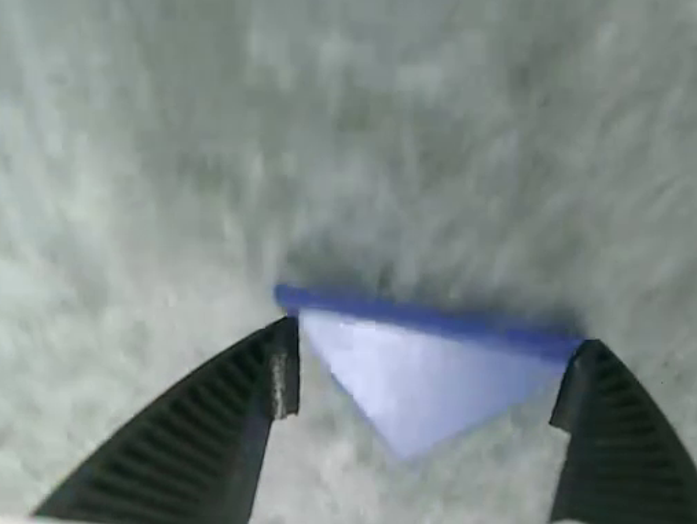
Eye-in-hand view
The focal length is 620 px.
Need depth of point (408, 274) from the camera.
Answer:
About 132mm
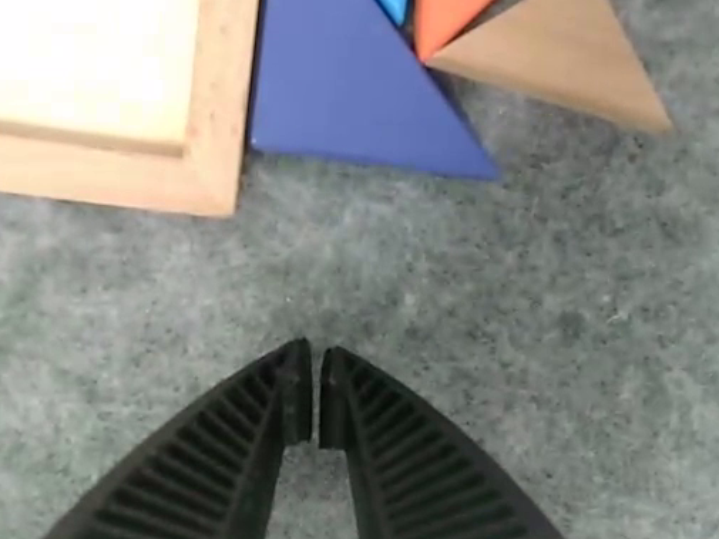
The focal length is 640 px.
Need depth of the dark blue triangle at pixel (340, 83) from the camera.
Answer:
About 119mm
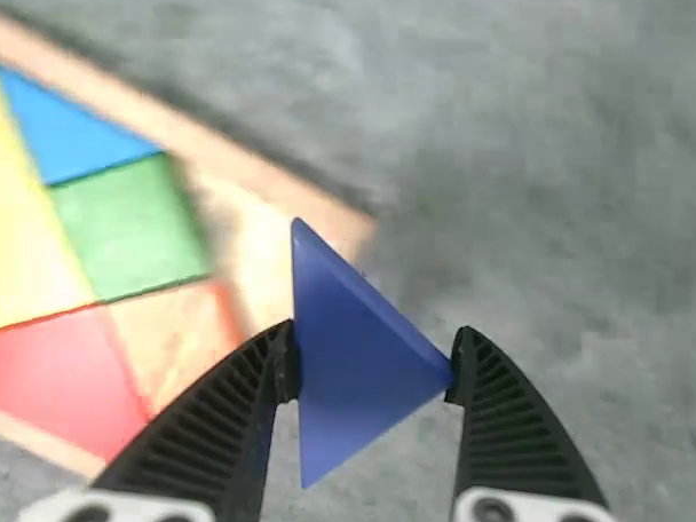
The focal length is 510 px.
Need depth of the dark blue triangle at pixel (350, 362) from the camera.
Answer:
About 120mm
